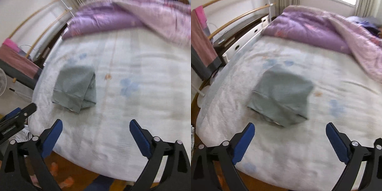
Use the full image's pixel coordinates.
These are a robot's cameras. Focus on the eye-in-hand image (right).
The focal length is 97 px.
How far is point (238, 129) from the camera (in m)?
0.351
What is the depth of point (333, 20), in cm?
59.3
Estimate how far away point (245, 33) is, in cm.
122.9
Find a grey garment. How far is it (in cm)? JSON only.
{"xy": [280, 96], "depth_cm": 36.5}
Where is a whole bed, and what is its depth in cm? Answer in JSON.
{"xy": [345, 109], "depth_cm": 40.4}
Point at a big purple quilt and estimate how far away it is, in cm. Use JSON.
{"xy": [321, 29], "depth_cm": 64.7}
